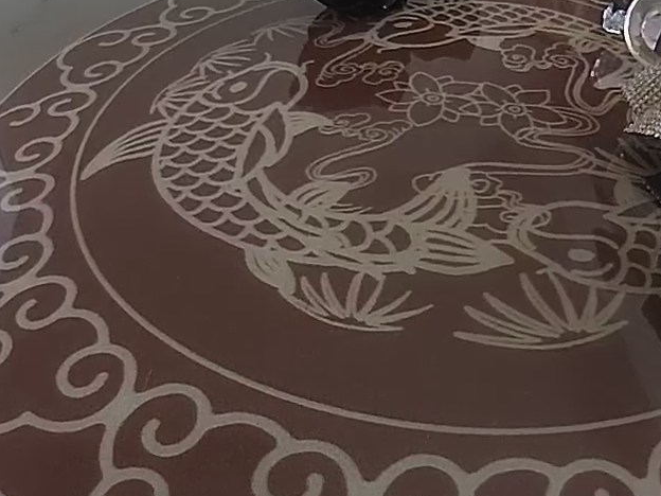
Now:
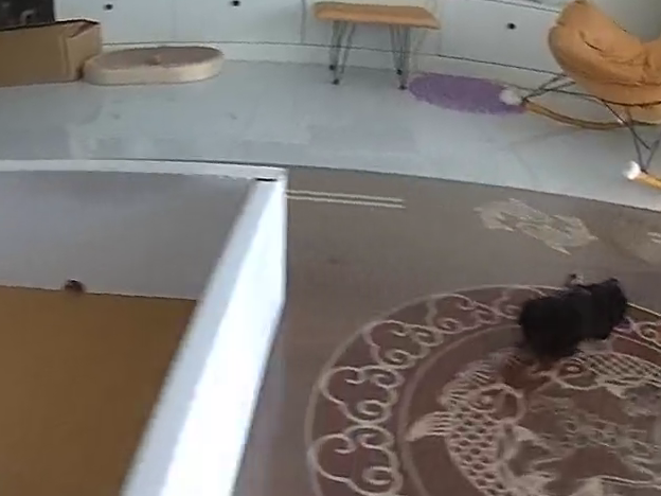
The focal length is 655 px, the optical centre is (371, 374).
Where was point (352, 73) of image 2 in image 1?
out of view
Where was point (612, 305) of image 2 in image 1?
out of view
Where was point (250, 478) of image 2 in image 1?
out of view
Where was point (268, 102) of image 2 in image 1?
out of view
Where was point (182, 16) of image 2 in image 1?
out of view
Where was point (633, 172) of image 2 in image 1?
out of view
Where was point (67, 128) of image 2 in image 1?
out of view
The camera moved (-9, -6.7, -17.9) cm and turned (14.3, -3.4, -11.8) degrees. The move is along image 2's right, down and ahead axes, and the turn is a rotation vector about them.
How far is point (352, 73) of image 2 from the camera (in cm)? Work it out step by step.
In image 1: out of view, so can't triangulate
Depth ≈ 256.4 cm
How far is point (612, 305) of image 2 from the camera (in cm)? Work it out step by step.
In image 1: out of view, so can't triangulate
Depth ≈ 44.5 cm
